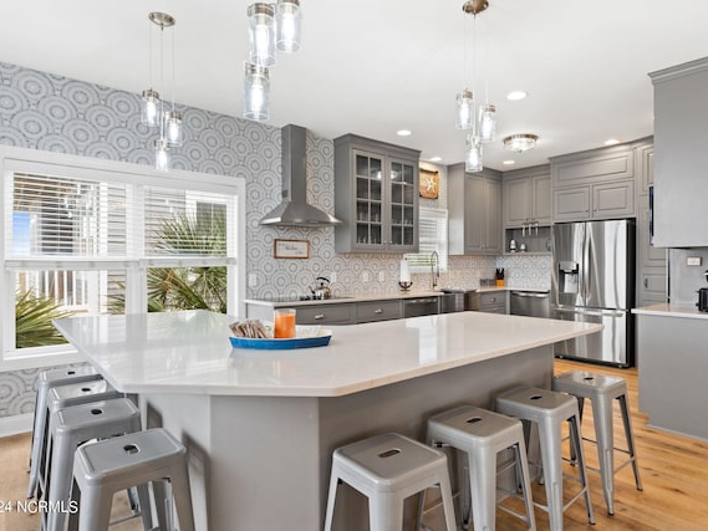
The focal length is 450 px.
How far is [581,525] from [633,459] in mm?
561

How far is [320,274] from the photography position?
16.1ft

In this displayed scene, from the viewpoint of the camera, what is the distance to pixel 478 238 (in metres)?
6.27

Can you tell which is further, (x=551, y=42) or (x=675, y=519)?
(x=551, y=42)

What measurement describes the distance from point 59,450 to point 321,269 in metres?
3.38

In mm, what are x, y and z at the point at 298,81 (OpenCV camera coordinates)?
(-419, -1385, 3378)

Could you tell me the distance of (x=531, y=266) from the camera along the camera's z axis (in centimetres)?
651

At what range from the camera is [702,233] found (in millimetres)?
3013

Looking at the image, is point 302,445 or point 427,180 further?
point 427,180

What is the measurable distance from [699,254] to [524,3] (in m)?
2.46

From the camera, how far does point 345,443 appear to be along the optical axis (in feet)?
5.34

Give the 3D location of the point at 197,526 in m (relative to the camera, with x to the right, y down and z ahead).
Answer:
(-0.55, 0.91, 1.58)

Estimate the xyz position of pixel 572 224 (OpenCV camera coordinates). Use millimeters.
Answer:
(2639, -494, 5328)

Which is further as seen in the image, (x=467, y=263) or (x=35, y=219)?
(x=467, y=263)

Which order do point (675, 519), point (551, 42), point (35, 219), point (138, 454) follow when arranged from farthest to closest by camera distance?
point (35, 219), point (551, 42), point (675, 519), point (138, 454)

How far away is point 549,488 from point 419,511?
56 cm

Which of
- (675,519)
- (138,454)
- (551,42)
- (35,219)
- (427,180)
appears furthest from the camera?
(427,180)

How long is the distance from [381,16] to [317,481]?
92.5 inches

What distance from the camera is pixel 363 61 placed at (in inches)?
120

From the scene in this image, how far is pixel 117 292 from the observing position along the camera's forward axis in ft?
12.3

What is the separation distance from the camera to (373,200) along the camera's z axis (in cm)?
505

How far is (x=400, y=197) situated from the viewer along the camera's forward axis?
529 centimetres

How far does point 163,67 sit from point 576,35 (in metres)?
2.71
